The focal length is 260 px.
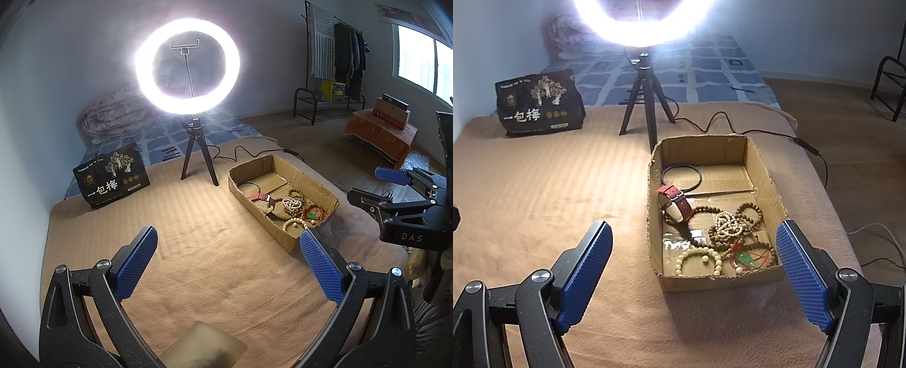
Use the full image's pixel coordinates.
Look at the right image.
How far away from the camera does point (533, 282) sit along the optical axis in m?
0.074

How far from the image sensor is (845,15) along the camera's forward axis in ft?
4.094

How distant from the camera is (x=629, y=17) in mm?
386

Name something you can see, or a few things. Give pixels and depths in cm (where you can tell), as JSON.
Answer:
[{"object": "box", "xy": [658, 236]}, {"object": "lamp", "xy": [649, 115], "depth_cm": 49.9}, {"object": "bed", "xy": [532, 203], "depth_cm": 42.6}]

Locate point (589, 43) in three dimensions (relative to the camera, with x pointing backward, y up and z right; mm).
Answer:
(-1069, 672, -454)

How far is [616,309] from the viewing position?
0.297 m

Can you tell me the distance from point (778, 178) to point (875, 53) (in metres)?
1.912

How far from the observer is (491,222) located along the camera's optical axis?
0.388 m

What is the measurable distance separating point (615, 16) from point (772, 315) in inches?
21.05

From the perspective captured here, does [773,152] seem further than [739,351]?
Yes

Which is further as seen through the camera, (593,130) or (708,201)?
(593,130)

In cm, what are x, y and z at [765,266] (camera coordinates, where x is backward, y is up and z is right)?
(-32.1, -11.4, 11.3)

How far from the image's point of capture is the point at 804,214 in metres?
0.399

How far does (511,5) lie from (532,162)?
2.591 feet

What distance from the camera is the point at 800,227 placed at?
0.380 meters

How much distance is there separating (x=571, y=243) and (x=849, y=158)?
1.157 meters

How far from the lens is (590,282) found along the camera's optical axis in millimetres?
90

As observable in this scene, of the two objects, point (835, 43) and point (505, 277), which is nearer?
point (505, 277)
